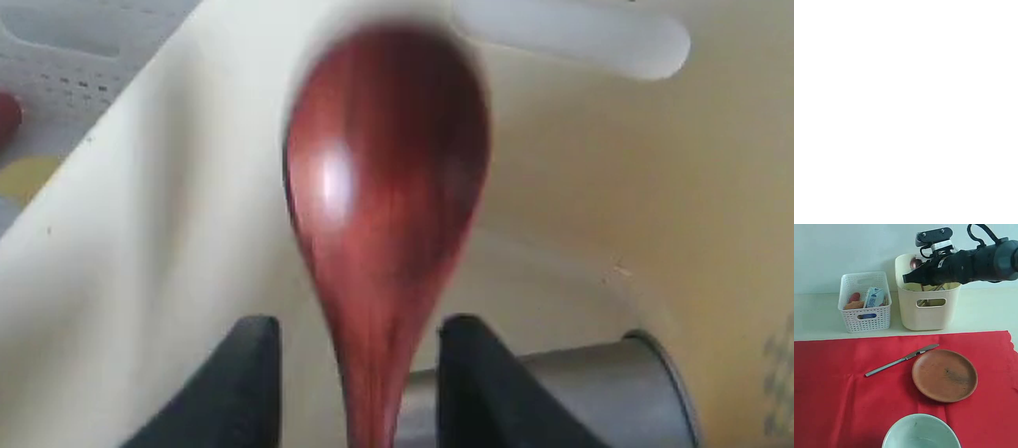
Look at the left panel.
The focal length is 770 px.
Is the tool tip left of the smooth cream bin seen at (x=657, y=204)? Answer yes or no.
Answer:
yes
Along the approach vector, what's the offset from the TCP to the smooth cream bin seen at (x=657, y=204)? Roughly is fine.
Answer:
15 centimeters
